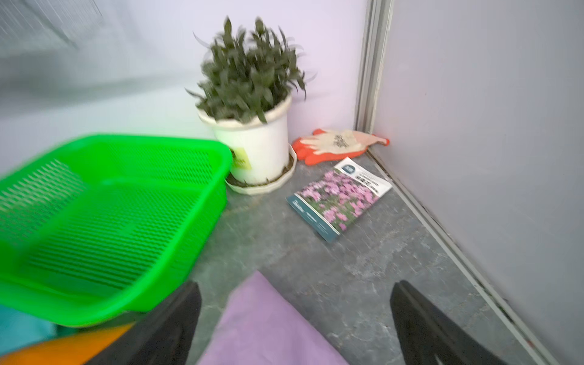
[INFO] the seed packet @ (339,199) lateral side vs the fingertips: right
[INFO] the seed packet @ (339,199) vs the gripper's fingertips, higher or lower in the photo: higher
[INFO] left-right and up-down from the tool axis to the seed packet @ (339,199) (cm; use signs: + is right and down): (8.1, 10.4)
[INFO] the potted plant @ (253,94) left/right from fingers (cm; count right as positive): -6.0
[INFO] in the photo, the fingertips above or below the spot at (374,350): above
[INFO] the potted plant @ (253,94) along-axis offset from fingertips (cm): 25.4
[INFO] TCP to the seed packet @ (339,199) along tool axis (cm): 24.8
